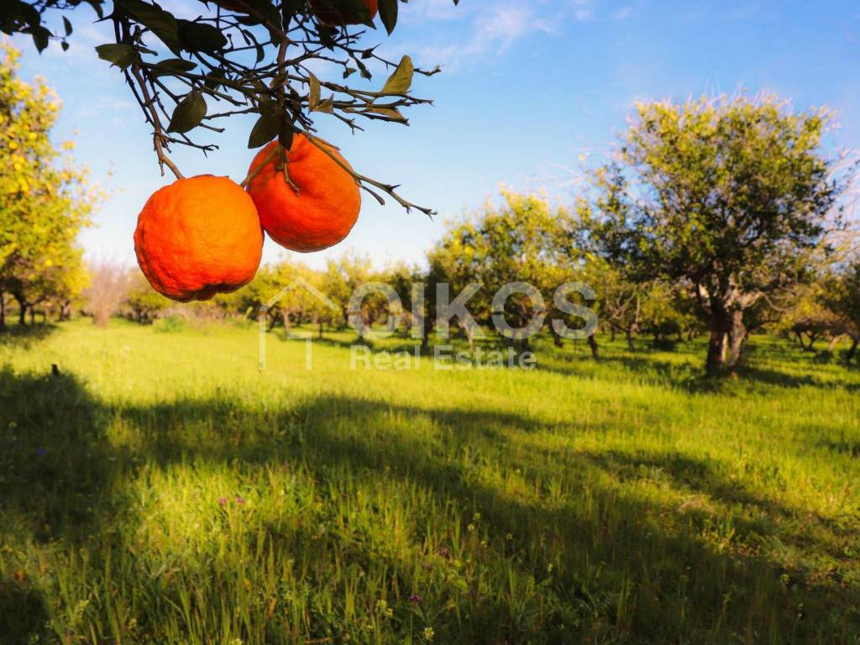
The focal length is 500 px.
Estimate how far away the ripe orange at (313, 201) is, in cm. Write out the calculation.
Edges: (300, 133), (300, 252)
Real size ≈ 15.2 cm
Size in the image = 252 - 133 = 119 px
Distance from the camera = focal length × real size / size in the image = 500 × 15.2 / 119 = 63.9 cm
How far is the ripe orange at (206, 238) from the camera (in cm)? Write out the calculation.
Edges: (133, 238), (264, 238)
Real size ≈ 16.3 cm
Size in the image = 264 - 133 = 131 px
Distance from the camera = focal length × real size / size in the image = 500 × 16.3 / 131 = 62.2 cm
